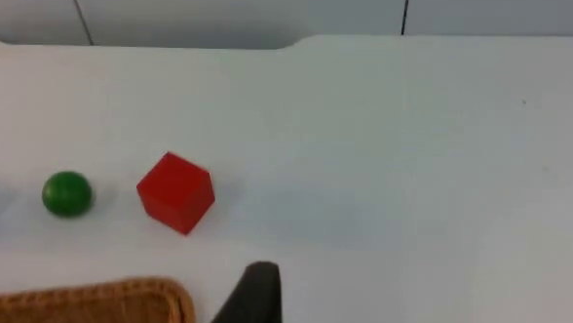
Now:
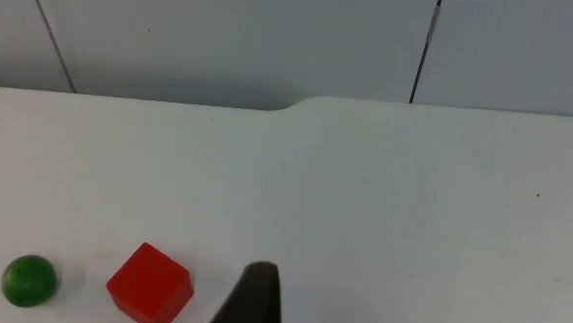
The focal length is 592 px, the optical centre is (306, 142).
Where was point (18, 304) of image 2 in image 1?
[58, 215]
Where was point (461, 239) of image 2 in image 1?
[454, 142]
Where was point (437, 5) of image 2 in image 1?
out of view
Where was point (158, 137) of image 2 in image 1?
[173, 77]
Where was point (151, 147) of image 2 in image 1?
[167, 86]
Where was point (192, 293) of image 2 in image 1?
[213, 199]
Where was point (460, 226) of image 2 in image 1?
[453, 132]
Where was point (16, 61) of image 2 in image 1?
[39, 22]
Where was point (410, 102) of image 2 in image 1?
[402, 34]
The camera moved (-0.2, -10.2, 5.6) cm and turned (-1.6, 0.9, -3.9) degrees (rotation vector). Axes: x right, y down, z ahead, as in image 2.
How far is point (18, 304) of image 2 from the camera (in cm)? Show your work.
Same point in image 1: (58, 215)
Lens distortion: small
With the camera's turn undone = (58, 215) rotated by (1.6, -0.9, 3.9) degrees = (44, 181)
Parallax in y = 181 − 304 = -123 px
Pixels from centre = 181 − 142 = 39 px
Depth = (focal length × move down − pixels from centre × move ahead) / parallax = (592 × (-10.2) − 39 × 5.6) / (-123) = (-6038.4 − 218.4) / (-123) = -6256.8 / (-123) = 50.9 cm
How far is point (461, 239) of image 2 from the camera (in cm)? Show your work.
Same point in image 1: (454, 142)
Lens distortion: small
With the camera's turn undone = (454, 142) rotated by (1.6, -0.9, 3.9) degrees = (444, 135)
Parallax in y = 135 − 239 = -104 px
Pixels from centre = 135 − 142 = -7 px
Depth = (focal length × move down − pixels from centre × move ahead) / parallax = (592 × (-10.2) − (-7) × 5.6) / (-104) = (-6038.4 − (-39.2)) / (-104) = -5999.2 / (-104) = 57.7 cm
